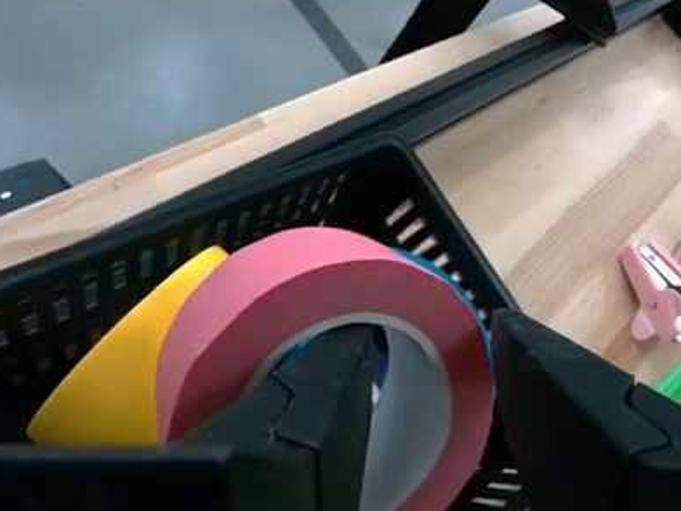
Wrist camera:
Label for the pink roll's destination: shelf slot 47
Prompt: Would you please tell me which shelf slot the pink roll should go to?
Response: The pink roll should go to shelf slot 47.

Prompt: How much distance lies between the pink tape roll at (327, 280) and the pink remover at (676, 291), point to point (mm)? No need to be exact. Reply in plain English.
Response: My estimate is 230 mm.

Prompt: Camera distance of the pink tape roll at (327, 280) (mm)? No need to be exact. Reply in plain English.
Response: About 89 mm.

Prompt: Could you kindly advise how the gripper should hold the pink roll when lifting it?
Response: Grip its ring wall firmly but gently, with one finger inside the hole and one outside, and lift it slowly.

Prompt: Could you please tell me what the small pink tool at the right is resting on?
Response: The wooden tabletop

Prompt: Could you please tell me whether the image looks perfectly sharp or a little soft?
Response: A little soft

